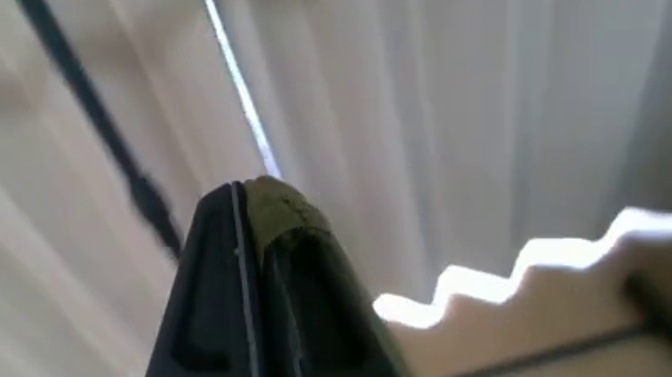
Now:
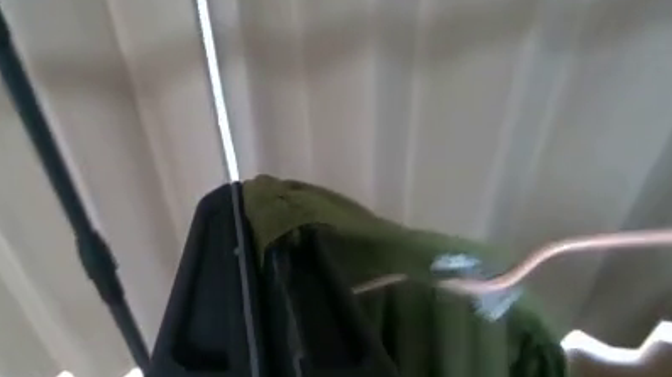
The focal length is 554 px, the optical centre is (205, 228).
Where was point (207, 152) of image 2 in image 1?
[223, 104]
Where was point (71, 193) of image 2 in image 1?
[115, 135]
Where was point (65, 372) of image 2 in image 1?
out of view
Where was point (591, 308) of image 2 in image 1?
[630, 186]
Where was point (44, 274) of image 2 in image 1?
[86, 273]
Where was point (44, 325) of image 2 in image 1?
[96, 328]
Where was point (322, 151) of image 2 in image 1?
[335, 77]
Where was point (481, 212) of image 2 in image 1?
[504, 103]
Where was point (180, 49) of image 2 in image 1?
out of view
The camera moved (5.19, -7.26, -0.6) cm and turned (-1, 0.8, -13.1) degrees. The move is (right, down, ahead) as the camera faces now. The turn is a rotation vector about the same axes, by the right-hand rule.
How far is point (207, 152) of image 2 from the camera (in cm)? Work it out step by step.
Same point in image 1: (223, 104)
Lens distortion: small
Without the rotation = (223, 104) rotated by (1, -0.8, 13.1) degrees = (244, 100)
Disparity in y = 100 - 152 = -52 px
Pixels from centre = 100 - 228 = -128 px
Depth = (focal length · move down - pixels from centre · move ahead) / disparity = (554 · (-7.26) - (-128) · (-0.6)) / (-52) = (-4022.04 - 76.8) / (-52) = -4098.84 / (-52) = 78.8 cm
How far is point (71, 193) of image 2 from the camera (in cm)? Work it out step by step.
Same point in image 1: (115, 135)
Lens distortion: small
Without the rotation = (115, 135) rotated by (1, -0.8, 13.1) degrees = (131, 106)
Disparity in y = 106 - 193 = -87 px
Pixels from centre = 106 - 228 = -122 px
Depth = (focal length · move down - pixels from centre · move ahead) / disparity = (554 · (-7.26) - (-122) · (-0.6)) / (-87) = (-4022.04 - 73.2) / (-87) = -4095.24 / (-87) = 47.1 cm
